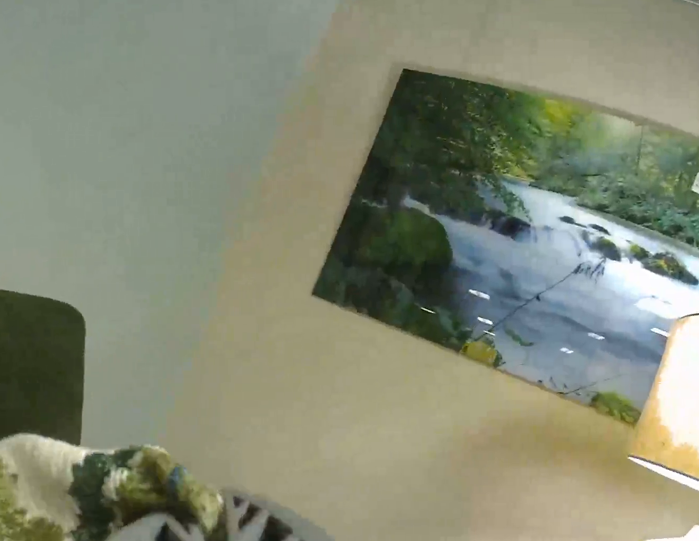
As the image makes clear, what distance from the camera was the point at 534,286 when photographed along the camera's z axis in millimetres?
1544

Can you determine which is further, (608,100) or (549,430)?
(608,100)

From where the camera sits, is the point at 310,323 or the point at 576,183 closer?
the point at 576,183

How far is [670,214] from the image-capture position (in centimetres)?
148.5

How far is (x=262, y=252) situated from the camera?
1781 mm

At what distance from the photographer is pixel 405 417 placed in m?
1.565

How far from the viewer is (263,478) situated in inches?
63.72

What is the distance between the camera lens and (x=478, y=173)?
1656 millimetres

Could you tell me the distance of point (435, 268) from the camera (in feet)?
5.371

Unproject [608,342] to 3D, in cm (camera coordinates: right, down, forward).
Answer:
(70.5, 18.5, 146.0)

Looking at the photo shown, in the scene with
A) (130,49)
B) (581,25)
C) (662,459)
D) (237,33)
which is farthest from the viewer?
(581,25)

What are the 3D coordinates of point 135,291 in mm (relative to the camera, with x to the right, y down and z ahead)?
(-589, 46, 1370)

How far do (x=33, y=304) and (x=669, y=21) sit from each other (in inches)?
75.31

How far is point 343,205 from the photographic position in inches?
69.15

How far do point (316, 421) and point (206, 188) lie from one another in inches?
31.97

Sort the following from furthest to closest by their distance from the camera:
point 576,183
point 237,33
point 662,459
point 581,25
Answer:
point 581,25, point 576,183, point 237,33, point 662,459

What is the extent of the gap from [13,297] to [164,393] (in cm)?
108.1

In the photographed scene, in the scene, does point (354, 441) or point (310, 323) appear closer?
point (354, 441)

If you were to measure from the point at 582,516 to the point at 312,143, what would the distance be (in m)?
1.399

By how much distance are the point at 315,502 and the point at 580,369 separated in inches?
34.09

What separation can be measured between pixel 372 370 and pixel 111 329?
80.5 cm

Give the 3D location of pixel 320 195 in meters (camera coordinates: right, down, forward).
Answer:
(-0.087, -0.256, 1.781)

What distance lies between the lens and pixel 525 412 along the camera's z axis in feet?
4.856
